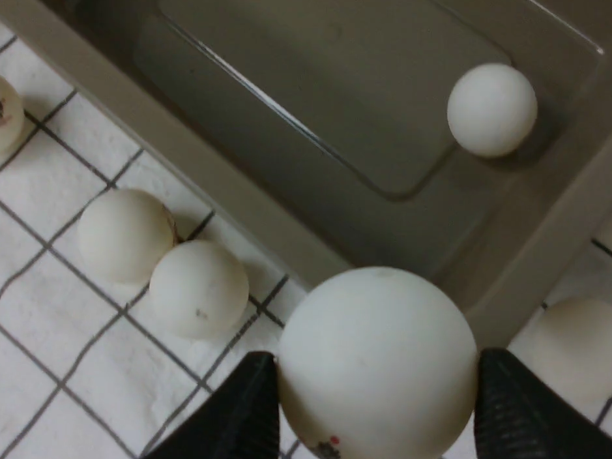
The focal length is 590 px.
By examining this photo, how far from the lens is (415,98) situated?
0.973 ft

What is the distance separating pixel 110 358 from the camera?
270 mm

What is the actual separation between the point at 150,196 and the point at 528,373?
0.202m

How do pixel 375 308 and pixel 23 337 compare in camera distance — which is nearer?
pixel 375 308

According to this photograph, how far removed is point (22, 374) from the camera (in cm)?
27.3

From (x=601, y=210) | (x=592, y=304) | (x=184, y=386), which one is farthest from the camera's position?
(x=184, y=386)

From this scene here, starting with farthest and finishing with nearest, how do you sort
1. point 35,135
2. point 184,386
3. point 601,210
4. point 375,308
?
point 35,135 → point 184,386 → point 601,210 → point 375,308

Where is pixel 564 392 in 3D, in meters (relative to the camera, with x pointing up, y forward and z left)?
(-0.066, 0.229, -0.104)

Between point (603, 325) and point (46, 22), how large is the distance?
234 mm

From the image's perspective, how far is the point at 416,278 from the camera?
11.5 cm

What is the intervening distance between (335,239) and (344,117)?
2.54 inches

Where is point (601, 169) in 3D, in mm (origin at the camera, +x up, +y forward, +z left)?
(20, 186, -96)

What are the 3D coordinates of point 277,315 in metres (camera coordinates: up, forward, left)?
(-0.039, 0.271, 0.013)

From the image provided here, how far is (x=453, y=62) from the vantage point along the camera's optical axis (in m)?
0.301

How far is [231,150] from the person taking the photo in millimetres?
295

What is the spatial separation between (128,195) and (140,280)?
1.45 inches

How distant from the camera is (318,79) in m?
0.304

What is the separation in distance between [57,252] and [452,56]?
216 mm

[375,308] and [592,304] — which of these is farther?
[592,304]

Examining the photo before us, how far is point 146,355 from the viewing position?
0.889ft

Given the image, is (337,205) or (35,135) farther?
(35,135)

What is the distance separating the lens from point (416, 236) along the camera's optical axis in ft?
0.901

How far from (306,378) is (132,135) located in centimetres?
12.8
